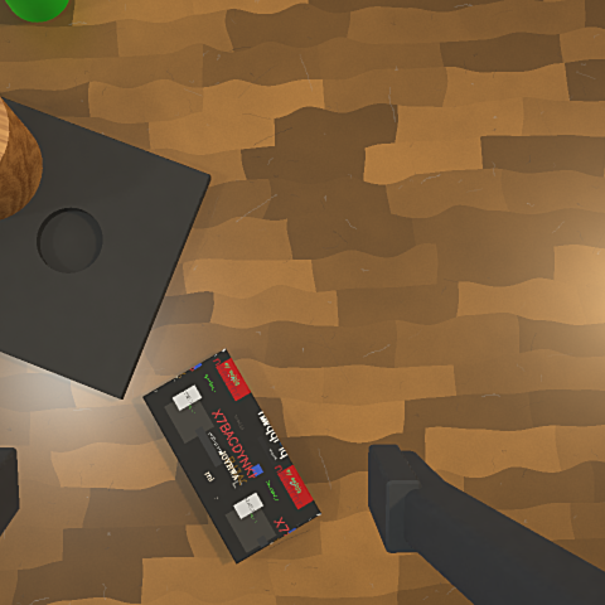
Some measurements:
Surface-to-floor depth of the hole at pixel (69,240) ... 0.3 in
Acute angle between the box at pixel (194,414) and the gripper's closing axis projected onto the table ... 60 deg
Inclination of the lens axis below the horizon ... 83 deg
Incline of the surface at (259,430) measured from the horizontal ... 0 deg
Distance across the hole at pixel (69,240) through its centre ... 1.3 in
